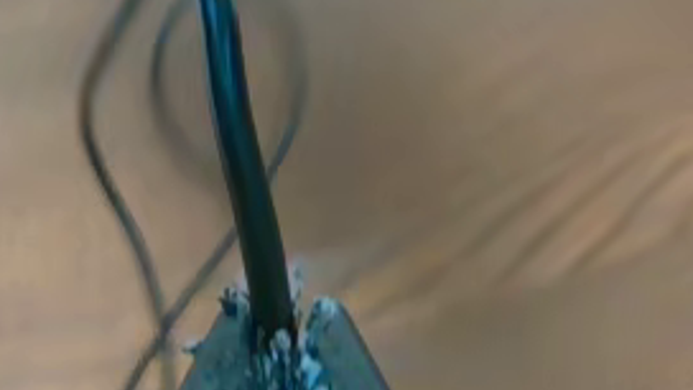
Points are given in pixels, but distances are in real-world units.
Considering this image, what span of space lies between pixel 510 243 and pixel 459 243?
0.029 metres

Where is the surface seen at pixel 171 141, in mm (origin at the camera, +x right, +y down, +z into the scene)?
(-103, -32, 477)

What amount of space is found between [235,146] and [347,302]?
349 millimetres

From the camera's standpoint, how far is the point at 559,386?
1.502ft

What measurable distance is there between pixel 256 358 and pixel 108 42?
443 mm

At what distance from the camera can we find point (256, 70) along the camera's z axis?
50.0 cm

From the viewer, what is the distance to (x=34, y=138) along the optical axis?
467 mm

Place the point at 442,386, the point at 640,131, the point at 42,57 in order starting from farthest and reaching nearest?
1. the point at 640,131
2. the point at 42,57
3. the point at 442,386

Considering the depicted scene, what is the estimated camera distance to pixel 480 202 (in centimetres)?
48.9

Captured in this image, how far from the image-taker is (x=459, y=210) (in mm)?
486

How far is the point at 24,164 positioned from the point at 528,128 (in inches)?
11.76

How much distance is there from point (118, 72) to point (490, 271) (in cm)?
24.6

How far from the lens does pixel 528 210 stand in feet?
1.611

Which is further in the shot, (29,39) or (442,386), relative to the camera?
(29,39)

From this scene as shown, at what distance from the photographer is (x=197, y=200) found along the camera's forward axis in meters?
0.468

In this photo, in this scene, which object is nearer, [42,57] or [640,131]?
[42,57]

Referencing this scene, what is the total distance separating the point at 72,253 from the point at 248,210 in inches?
14.21

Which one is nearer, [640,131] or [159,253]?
[159,253]

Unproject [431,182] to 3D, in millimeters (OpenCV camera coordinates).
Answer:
(48, -9, 490)

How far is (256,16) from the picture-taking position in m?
0.514

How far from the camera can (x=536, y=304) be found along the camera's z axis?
1.547ft

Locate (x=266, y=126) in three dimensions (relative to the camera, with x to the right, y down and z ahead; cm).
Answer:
(-4.8, -4.1, 48.8)

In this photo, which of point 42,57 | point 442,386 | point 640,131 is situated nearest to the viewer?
point 442,386
